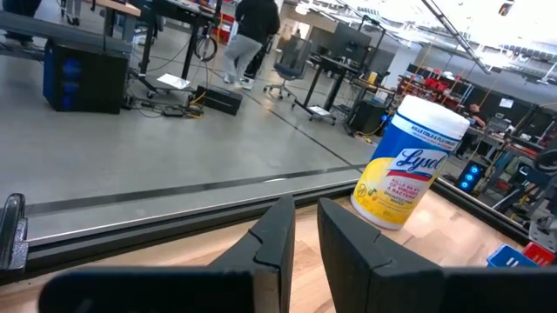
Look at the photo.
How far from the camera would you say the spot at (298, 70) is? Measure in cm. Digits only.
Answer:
390.6
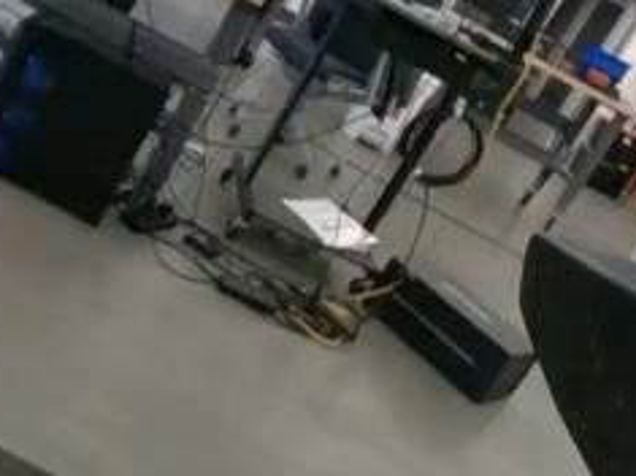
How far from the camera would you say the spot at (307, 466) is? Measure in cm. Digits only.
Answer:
187.1
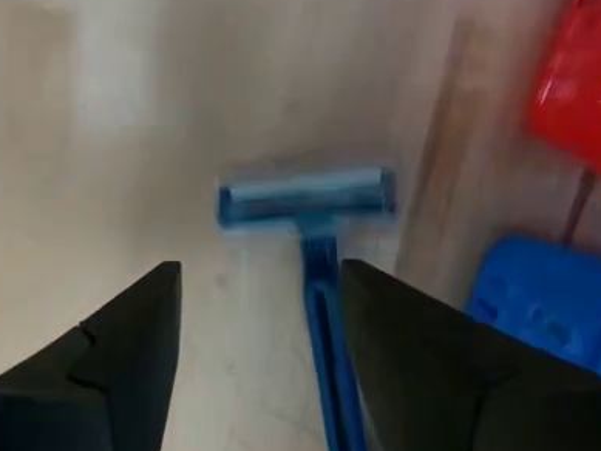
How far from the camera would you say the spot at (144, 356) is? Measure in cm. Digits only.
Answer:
7.2
